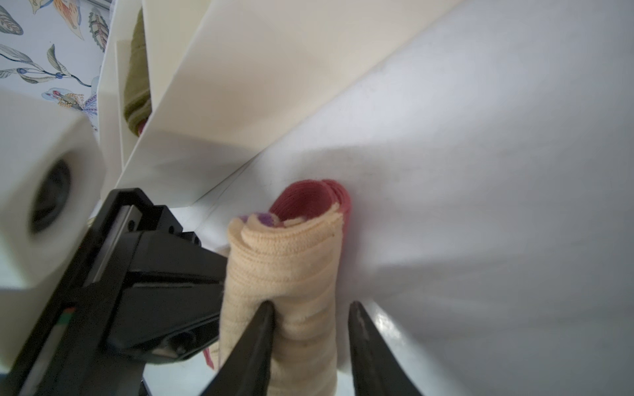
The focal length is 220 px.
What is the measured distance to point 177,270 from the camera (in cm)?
10.2

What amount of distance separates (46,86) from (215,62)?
787 mm

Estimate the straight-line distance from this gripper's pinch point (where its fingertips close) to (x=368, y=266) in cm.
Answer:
3.5

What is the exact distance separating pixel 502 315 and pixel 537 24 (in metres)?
0.09

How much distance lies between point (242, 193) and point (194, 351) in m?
0.10

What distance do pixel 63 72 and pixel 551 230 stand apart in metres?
0.90

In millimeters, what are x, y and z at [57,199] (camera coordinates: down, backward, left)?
(3, -64, 73)

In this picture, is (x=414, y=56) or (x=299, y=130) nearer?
(x=414, y=56)

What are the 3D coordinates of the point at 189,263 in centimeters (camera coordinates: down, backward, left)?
(3.4, -10.5, 5.7)

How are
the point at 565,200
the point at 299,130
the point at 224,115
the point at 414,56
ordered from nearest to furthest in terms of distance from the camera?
the point at 565,200, the point at 414,56, the point at 224,115, the point at 299,130

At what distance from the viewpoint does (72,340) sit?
0.261 ft

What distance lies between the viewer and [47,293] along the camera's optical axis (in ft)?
0.29

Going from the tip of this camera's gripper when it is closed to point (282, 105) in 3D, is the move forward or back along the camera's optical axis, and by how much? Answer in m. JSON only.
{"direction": "forward", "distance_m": 0.019}

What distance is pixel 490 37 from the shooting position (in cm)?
7.5

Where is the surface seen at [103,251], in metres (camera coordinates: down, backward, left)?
(0.028, -0.105, 0.097)

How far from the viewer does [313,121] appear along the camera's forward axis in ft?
0.41

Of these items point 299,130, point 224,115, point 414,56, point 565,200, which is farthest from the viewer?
point 299,130

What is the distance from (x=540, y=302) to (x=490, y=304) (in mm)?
13

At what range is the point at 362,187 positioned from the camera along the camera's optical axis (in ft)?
0.35

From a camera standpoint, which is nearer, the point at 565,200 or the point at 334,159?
the point at 565,200

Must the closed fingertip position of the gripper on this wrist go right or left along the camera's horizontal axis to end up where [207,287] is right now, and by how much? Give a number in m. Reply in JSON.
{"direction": "left", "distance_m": 0.045}

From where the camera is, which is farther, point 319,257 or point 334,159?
point 334,159

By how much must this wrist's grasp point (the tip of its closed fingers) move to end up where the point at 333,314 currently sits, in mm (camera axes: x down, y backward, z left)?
(3, -4, -12)

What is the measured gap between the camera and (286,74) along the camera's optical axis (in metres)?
0.09

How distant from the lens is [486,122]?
7.6 cm

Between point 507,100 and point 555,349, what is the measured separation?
74mm

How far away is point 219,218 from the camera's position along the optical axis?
0.649ft
